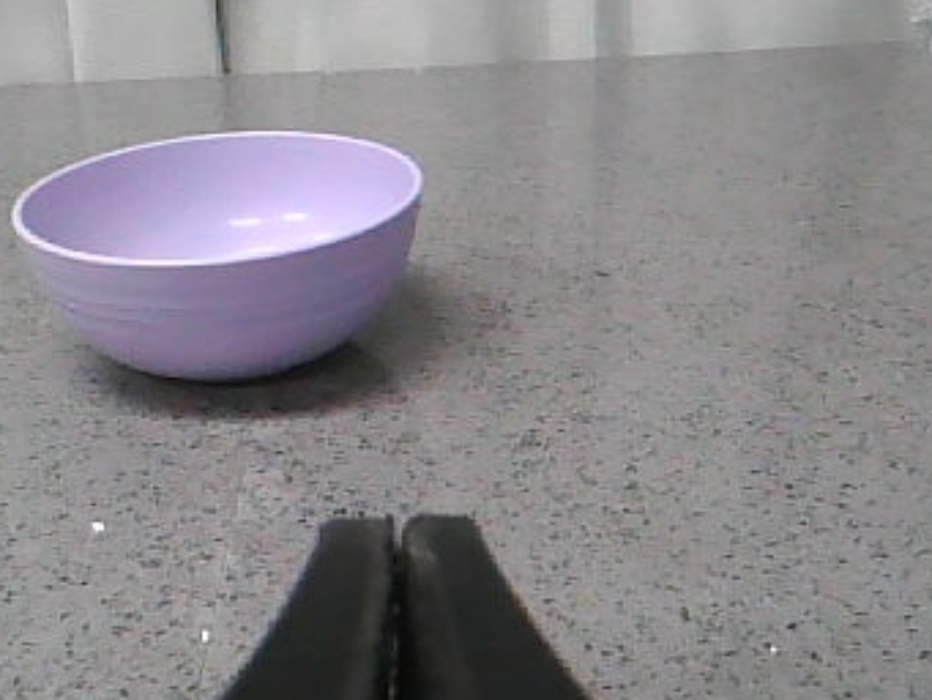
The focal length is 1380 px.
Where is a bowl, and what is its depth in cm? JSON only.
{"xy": [157, 280], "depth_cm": 38.8}
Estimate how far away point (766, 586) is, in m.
0.330
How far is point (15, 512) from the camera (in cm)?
37.7
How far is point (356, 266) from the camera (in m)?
0.409
